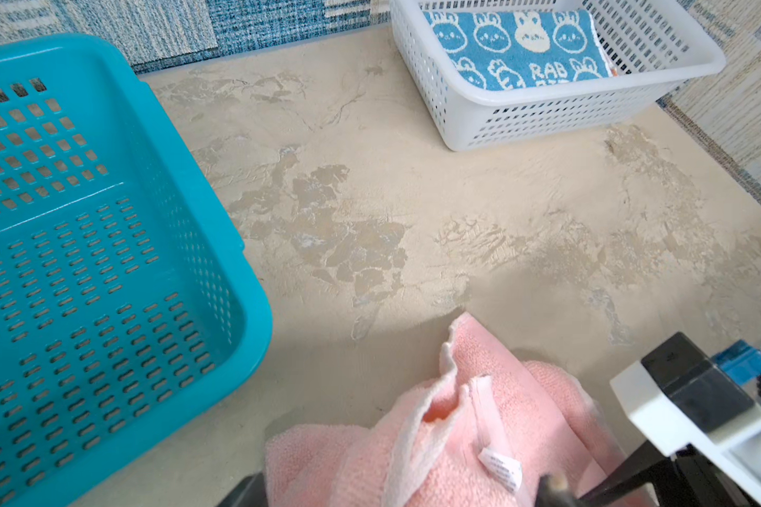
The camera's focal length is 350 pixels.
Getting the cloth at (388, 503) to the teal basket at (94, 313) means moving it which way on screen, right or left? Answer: Left
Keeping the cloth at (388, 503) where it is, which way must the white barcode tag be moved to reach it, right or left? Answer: Left
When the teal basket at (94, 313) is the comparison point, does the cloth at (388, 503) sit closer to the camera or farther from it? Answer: Closer
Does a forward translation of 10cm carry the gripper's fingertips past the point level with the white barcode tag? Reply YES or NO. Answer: YES
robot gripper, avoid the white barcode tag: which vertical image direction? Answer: Up
